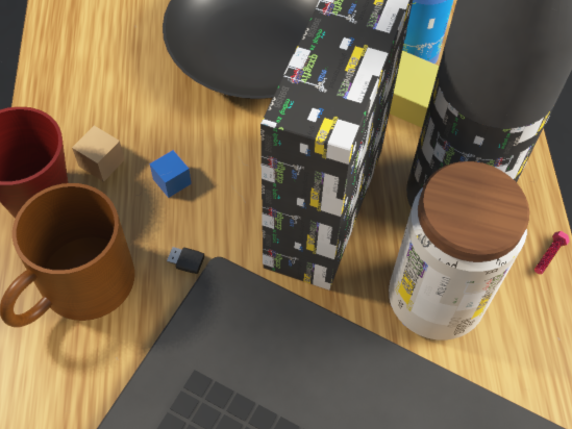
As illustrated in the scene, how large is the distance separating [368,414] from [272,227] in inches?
6.26

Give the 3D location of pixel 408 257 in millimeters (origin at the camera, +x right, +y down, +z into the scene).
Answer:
(89, 31, 575)

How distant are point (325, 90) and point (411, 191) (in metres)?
0.208

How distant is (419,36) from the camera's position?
745 mm

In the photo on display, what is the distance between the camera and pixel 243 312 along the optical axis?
0.640 m

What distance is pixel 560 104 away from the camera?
6.298 feet

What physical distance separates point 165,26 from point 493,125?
0.354m

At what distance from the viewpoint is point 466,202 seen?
53.7 cm

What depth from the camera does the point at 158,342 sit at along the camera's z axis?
24.65 inches

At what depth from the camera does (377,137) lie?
2.140ft

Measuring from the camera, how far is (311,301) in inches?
25.52

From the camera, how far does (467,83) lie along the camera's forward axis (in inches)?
21.33

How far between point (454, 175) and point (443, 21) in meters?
0.244

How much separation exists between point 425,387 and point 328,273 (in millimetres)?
116

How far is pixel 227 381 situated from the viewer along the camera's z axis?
0.610 meters

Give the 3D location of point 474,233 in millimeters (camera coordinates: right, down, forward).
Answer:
(124, 13, 525)

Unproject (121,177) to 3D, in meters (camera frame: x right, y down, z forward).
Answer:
(-0.148, -0.033, 0.719)
